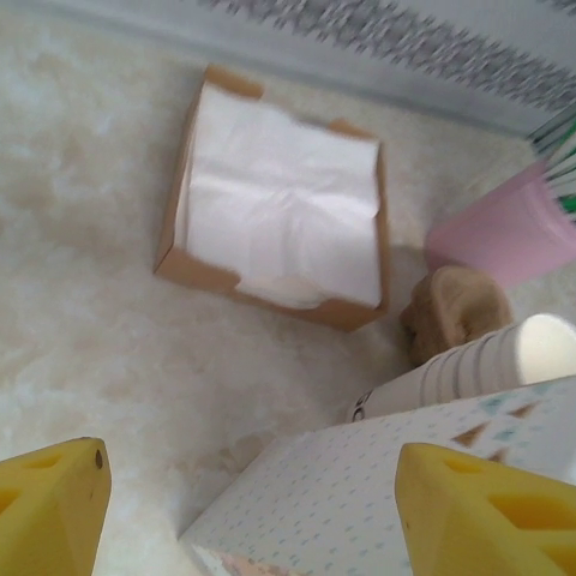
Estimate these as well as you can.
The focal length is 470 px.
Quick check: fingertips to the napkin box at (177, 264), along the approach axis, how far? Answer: Around 0.282 m.
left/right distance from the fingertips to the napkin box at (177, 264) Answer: 0.062 m to the left.
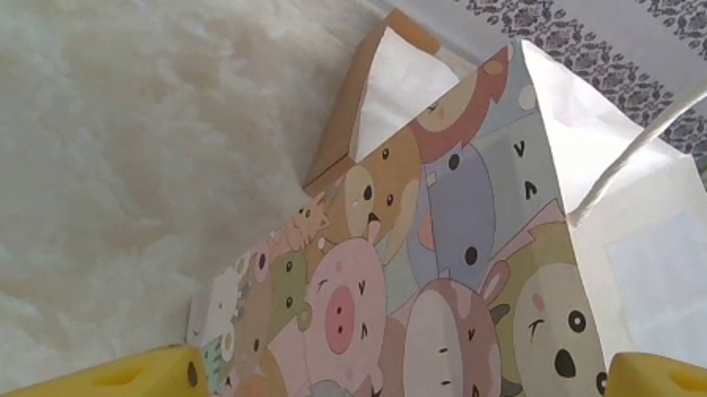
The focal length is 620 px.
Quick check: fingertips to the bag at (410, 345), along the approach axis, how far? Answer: Around 0.087 m.
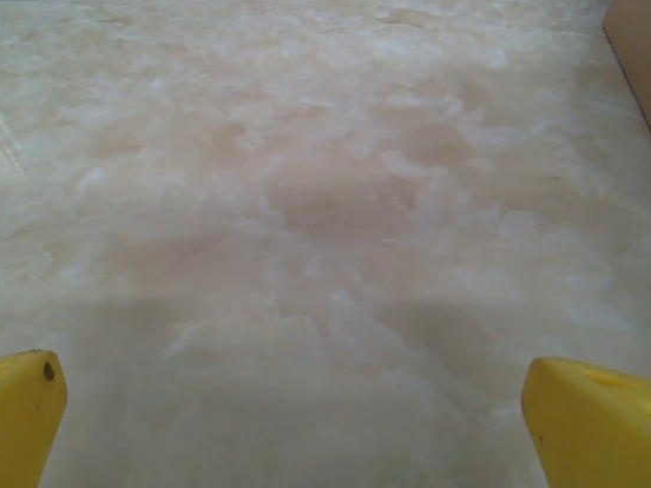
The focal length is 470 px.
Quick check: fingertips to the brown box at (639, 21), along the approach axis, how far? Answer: Around 0.229 m.
